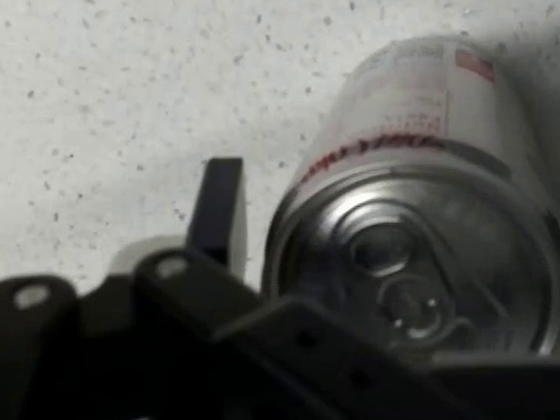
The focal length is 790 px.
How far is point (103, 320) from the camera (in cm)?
11.2
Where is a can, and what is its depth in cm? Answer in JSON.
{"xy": [415, 232], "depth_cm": 13.4}
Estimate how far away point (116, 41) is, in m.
0.238
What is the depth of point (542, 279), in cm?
13.4
